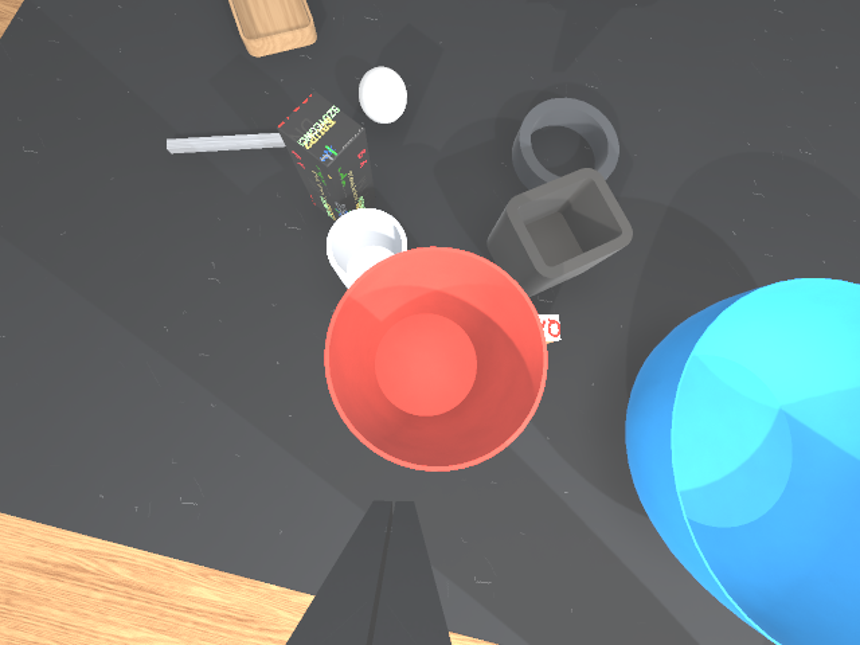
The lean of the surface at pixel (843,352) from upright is 21 deg.
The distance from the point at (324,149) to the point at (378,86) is 12.4 cm.
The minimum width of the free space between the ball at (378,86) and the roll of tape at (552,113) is 11.0 cm.
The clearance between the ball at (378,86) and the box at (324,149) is 5.8 cm.
